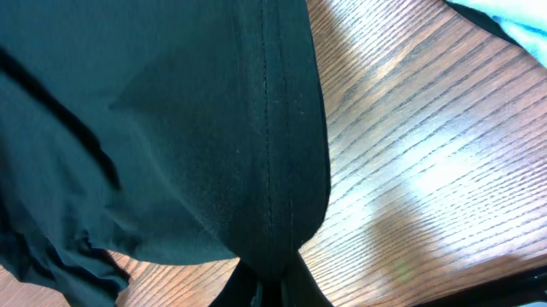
Input: Let me know the depth of the surface at (24, 240).
[a] 0.19 m
[b] 0.39 m
[c] 0.09 m
Output: [b] 0.39 m
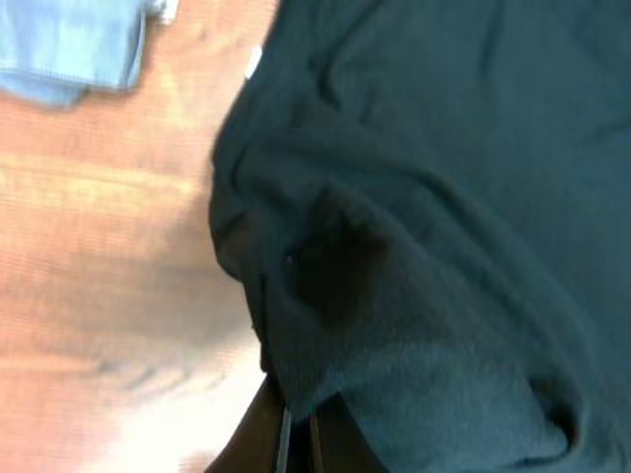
Input: Let me know the depth of the surface at (213, 382).
[a] 0.07 m
[b] 0.36 m
[c] 0.21 m
[d] 0.12 m
Output: [b] 0.36 m
